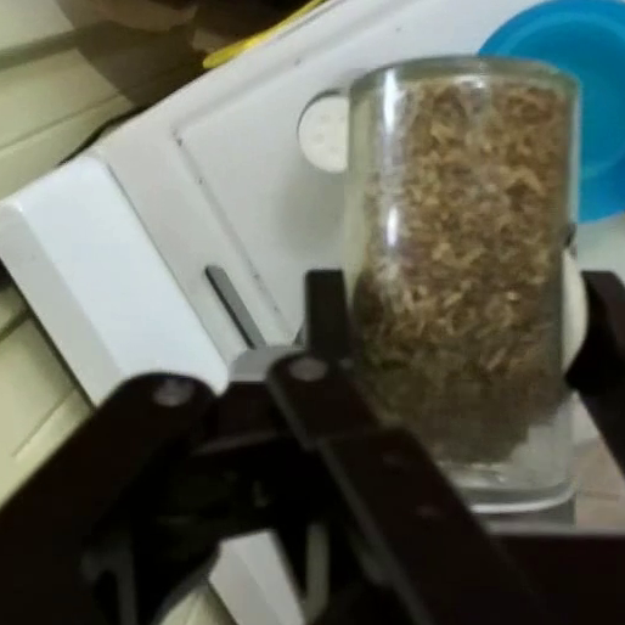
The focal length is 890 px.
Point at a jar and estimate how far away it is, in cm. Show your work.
Location: (461, 164)
Opposite edges: (348, 281), (562, 285)
Size in the image = √((562 - 348)² + (285 - 281)²) = 214 px
Physical size ≈ 3.8 cm
Depth = focal length × physical size / size in the image = 890 × 3.8 / 214 = 15.8 cm
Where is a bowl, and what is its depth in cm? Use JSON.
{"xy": [585, 34], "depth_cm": 48.5}
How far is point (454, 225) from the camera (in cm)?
15.5
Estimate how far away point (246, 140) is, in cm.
56.6
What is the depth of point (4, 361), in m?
0.56
